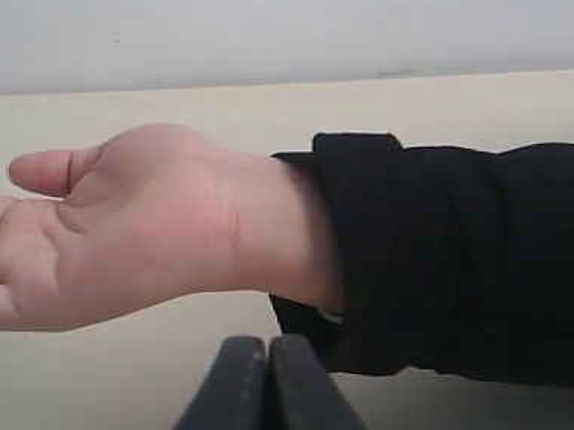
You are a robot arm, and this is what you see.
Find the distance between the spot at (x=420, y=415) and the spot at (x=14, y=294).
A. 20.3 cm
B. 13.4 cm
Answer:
A
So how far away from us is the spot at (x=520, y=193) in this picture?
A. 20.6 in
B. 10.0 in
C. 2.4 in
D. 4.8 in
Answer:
B
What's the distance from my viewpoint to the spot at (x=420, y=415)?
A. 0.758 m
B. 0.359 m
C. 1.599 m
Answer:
B
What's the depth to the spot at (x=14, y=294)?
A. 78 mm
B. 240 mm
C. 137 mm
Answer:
B
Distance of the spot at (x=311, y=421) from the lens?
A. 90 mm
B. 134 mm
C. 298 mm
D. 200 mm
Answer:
A
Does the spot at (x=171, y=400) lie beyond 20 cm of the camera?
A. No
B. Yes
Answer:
B
